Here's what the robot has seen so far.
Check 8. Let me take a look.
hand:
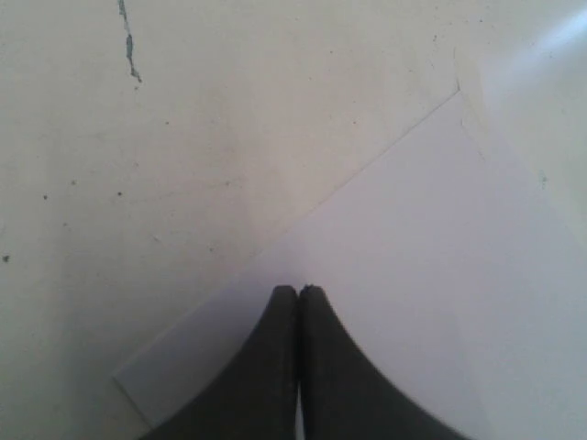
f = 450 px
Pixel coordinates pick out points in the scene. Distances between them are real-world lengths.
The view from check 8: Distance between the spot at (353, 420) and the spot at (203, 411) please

~21 mm

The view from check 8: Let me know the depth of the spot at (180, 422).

~63 mm

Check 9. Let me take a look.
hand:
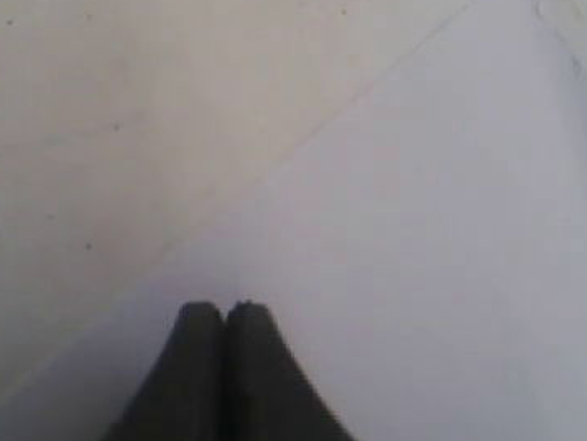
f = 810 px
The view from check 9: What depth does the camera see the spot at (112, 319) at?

~134 mm

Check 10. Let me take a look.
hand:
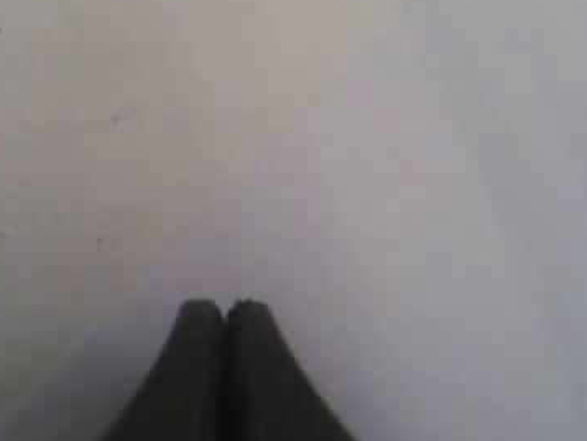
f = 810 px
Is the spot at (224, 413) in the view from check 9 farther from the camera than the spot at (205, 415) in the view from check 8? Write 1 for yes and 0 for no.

1

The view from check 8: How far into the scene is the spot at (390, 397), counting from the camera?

~72 mm

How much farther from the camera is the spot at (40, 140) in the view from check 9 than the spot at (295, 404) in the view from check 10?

43 mm

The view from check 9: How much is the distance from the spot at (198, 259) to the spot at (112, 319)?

~19 mm

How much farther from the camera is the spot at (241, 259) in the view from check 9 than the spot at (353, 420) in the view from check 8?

87 mm

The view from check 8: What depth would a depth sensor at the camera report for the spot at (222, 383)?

~74 mm

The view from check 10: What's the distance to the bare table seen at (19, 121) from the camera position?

~140 mm

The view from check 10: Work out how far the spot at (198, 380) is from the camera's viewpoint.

~93 mm

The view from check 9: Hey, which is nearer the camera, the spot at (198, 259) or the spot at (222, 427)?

The spot at (222, 427)

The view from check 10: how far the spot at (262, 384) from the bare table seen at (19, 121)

~74 mm

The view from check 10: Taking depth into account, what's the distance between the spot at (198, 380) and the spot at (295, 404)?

~11 mm

